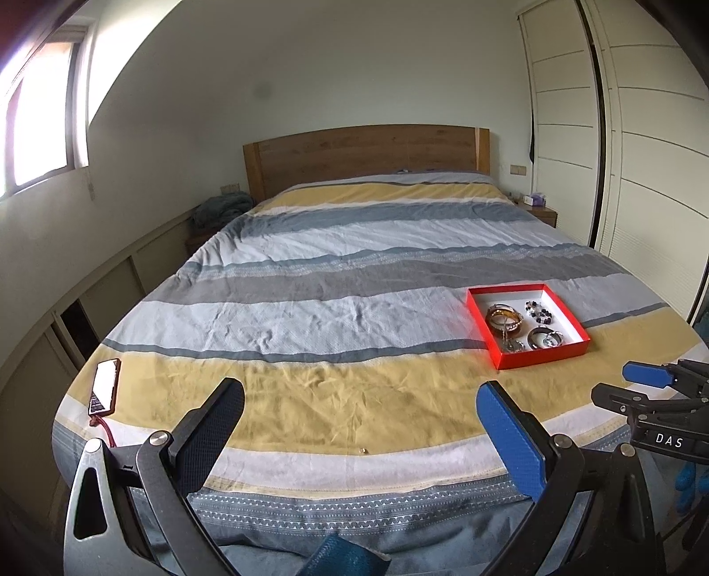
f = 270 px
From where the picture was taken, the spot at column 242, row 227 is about 4.1 ft away.
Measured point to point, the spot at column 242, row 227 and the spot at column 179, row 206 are 2.6 ft apart.
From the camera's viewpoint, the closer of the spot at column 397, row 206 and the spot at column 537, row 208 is the spot at column 397, row 206.
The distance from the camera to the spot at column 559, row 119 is 4.2 ft.
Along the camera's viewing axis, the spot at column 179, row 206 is 5.1 ft out.
